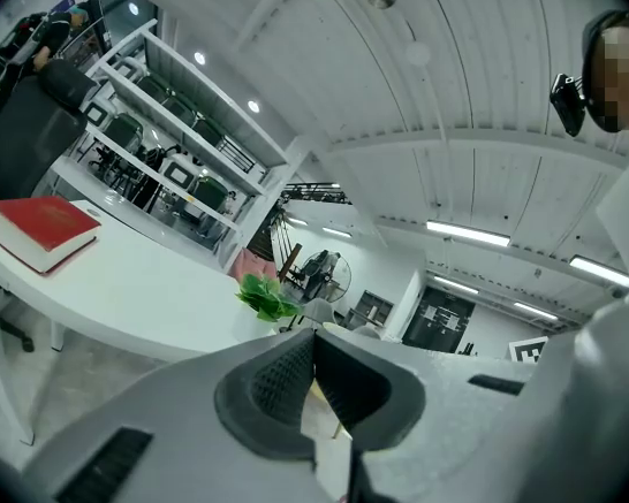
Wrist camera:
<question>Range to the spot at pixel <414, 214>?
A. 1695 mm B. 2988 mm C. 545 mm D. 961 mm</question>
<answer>B</answer>
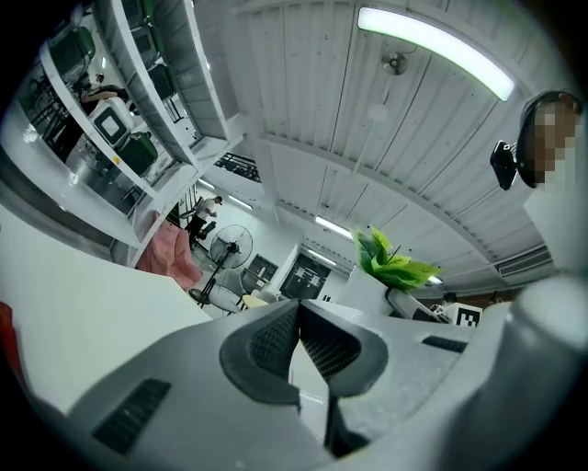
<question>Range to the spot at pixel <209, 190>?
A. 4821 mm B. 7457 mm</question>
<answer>A</answer>
